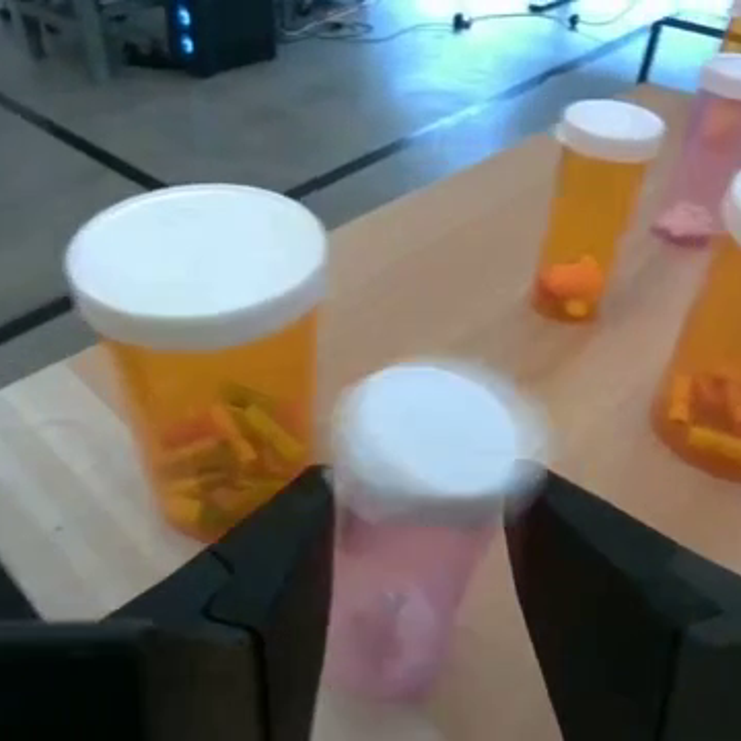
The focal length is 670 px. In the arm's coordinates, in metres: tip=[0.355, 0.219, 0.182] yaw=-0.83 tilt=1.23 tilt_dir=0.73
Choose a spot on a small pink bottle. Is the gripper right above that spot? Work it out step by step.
Small pink bottle: at (402, 556)
Going straight down, the gripper lands at: (418, 493)
Offset right in the picture ~ -0.004 m
Offset up in the picture ~ -0.016 m
Picture right, in the arm's axes = (cos(yaw), sin(yaw)) = (cos(-0.83), sin(-0.83)) = (0.675, -0.738)
Picture up, in the arm's axes = (-sin(yaw), cos(yaw)) = (0.738, 0.675)
Move = offset right * picture right + offset up * picture up = -0.004 * (0.675, -0.738) + (-0.016) * (0.738, 0.675) = (-0.015, -0.008) m
New position = tip + move = (0.355, 0.219) + (-0.015, -0.008) = (0.340, 0.211) m
Length of the move = sqrt((-0.015)**2 + (-0.008)**2) = 0.017 m
Lined up (within 0.02 m)? 0.017 < 0.02, so yes
